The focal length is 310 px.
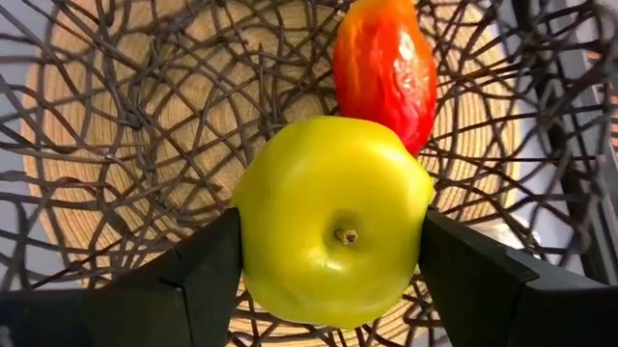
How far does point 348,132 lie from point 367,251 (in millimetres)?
37

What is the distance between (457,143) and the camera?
8.58 inches

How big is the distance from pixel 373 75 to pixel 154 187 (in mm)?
156

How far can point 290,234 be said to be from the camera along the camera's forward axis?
9.3cm

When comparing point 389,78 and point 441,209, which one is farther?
point 441,209

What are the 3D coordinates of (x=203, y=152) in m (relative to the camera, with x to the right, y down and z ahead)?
(-0.072, -0.012, 0.219)

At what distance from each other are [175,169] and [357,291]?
0.162 meters

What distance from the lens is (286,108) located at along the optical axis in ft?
0.750

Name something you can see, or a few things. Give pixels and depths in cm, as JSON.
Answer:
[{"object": "green apple", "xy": [333, 221], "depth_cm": 9.7}, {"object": "red pepper", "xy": [385, 64], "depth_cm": 18.2}]

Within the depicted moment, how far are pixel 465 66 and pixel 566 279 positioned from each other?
19.1 centimetres

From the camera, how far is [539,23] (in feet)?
0.569

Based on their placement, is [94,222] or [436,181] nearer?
[94,222]

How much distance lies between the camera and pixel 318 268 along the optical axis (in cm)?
9.5

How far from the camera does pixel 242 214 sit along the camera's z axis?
0.321 ft

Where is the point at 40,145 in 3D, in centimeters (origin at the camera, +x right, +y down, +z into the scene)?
(-14.3, -1.3, 16.7)

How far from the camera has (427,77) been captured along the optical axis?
0.186 metres

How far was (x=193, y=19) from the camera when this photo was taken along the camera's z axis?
22.5 cm

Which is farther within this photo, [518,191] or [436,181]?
[436,181]
